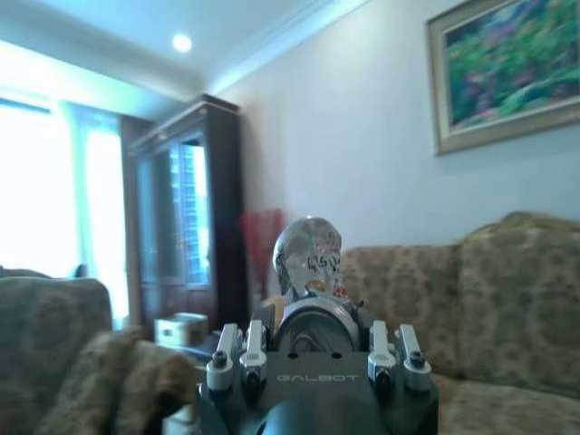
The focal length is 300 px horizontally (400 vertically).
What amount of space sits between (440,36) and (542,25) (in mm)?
493

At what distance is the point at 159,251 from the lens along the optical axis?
10.938 feet

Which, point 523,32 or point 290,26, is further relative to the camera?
point 290,26

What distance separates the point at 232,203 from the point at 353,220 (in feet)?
4.014

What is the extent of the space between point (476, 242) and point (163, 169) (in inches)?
117.59

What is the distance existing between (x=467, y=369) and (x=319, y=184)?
141.3 centimetres

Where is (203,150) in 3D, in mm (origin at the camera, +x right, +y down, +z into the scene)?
(-821, -493, 2717)

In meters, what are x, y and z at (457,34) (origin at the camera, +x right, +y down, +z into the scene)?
(1.003, -0.856, 1.785)

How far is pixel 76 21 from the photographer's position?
8.322 feet

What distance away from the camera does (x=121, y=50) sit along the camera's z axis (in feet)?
9.505

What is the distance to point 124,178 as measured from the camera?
12.141 ft

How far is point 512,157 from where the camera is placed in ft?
5.409

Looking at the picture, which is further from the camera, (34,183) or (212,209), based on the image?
(34,183)

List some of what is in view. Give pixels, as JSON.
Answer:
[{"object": "small silver can", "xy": [310, 259]}]

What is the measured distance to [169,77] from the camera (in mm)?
3269

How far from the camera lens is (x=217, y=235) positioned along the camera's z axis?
269.8cm

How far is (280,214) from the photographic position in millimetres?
2688

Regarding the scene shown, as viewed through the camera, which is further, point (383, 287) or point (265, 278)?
point (265, 278)
